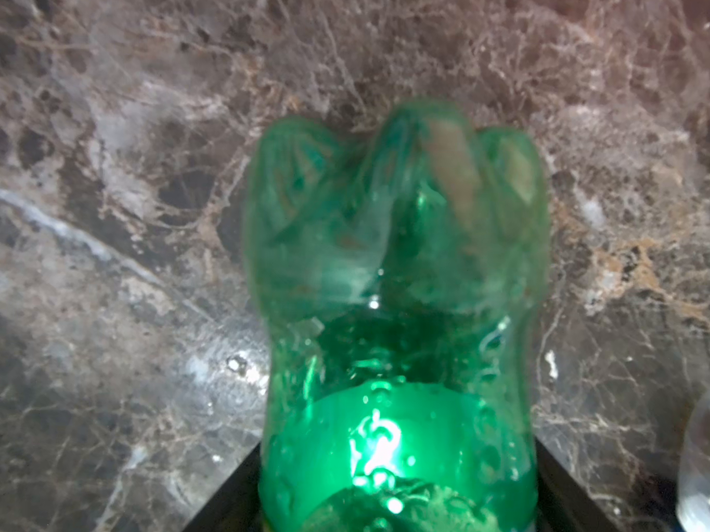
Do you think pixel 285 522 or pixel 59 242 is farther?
pixel 59 242

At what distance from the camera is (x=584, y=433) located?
0.116m

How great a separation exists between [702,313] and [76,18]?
0.212 metres

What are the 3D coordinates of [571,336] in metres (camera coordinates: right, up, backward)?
(0.073, -0.022, -0.112)

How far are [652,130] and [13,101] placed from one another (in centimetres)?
19.0

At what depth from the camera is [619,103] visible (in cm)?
10.1

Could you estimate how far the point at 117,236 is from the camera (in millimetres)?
111

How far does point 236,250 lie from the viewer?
0.363 ft

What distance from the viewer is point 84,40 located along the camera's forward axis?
0.104m

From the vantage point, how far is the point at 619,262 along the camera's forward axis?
108 millimetres

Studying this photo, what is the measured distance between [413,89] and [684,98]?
8.9 centimetres

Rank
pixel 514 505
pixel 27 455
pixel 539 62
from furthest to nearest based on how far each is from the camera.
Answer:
pixel 27 455 > pixel 539 62 > pixel 514 505

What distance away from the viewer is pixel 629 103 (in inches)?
3.97

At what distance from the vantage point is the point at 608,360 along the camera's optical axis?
0.369 ft

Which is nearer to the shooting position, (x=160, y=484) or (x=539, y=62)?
(x=539, y=62)

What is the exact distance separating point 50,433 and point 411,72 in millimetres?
150

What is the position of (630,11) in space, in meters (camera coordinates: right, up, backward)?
(0.086, 0.074, -0.097)
